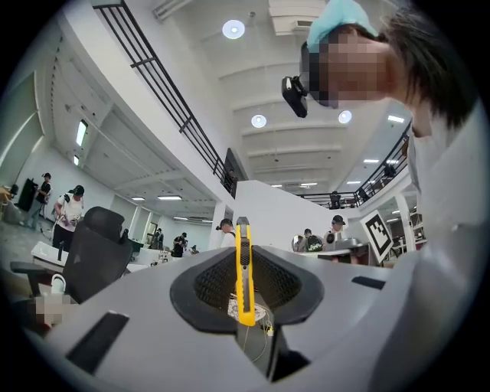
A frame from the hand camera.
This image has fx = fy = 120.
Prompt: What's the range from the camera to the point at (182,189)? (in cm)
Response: Somewhere near 338.2 cm.

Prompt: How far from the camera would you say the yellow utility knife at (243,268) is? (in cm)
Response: The yellow utility knife at (243,268) sits about 10.1 cm away.

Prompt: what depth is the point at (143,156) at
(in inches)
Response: Approximately 79.9 in.

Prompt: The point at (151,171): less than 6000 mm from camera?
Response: yes

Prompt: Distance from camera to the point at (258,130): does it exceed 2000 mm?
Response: yes

